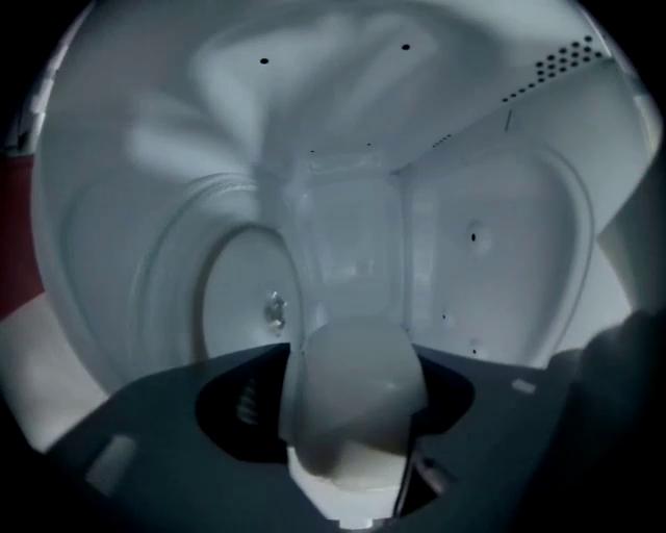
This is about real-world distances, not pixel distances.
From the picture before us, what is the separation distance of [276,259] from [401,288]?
0.214 m

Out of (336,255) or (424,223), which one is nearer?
(424,223)

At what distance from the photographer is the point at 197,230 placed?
0.067m

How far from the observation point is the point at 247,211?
114 mm

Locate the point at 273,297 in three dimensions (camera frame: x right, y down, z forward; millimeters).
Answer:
(-61, 31, 147)

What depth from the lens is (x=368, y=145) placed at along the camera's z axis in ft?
0.484

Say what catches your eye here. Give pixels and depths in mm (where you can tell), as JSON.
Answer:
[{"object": "microwave", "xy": [501, 259]}, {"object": "round turntable", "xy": [235, 312], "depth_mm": 94}, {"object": "white bowl", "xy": [359, 375]}]

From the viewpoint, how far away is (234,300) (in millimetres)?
95

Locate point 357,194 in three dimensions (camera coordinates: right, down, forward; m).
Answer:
(0.033, -0.108, 0.221)

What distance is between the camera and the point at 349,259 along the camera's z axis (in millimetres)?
255

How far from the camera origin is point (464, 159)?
93 mm

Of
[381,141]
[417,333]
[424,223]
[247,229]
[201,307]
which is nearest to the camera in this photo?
[201,307]

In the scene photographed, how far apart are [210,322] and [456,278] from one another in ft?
0.716

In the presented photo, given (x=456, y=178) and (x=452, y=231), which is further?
(x=452, y=231)

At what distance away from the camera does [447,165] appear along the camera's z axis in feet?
0.373

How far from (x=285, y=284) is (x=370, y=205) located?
0.167 m

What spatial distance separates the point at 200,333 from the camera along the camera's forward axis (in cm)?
6.2

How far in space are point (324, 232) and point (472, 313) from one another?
21.9 cm
